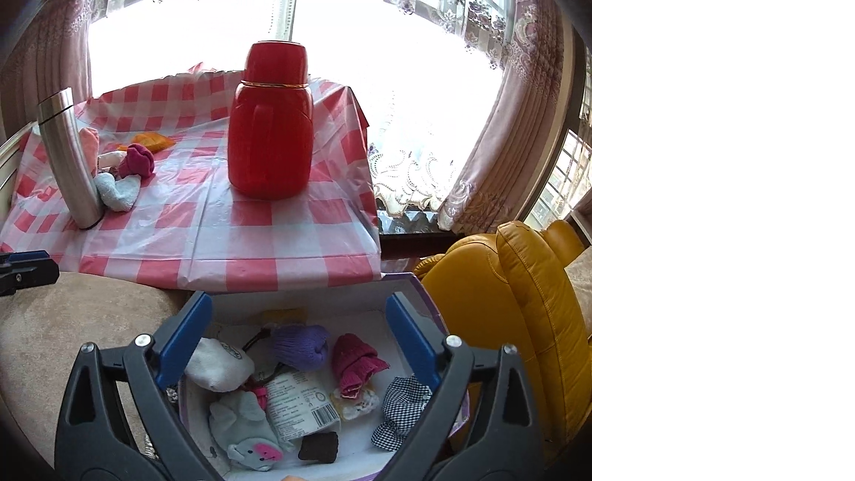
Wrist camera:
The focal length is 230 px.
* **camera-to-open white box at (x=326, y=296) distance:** 30.1 centimetres
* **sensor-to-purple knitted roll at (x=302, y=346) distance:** 24.5 centimetres
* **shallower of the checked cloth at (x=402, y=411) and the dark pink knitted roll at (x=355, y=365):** the checked cloth
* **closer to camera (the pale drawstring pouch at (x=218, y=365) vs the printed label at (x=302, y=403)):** the pale drawstring pouch
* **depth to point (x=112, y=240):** 23.9 centimetres
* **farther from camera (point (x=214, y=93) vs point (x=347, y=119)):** point (x=214, y=93)
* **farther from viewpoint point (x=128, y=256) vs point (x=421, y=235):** point (x=421, y=235)
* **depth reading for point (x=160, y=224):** 27.3 centimetres
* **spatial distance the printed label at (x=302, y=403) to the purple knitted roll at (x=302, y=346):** 7.8 centimetres
